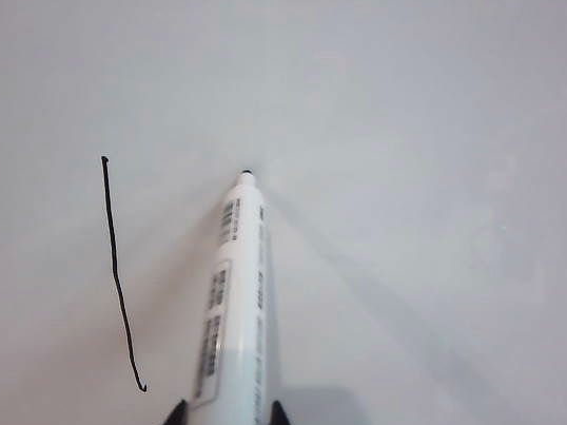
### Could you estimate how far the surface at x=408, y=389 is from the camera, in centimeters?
About 19.8 cm from the camera.

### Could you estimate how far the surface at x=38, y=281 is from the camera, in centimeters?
About 24.6 cm from the camera.

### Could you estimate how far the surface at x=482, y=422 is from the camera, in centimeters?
About 19.6 cm from the camera.

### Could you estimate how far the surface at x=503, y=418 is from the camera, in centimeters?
About 19.3 cm from the camera.

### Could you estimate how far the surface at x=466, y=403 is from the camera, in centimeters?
About 19.5 cm from the camera.

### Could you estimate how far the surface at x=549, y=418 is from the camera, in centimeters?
About 18.7 cm from the camera.

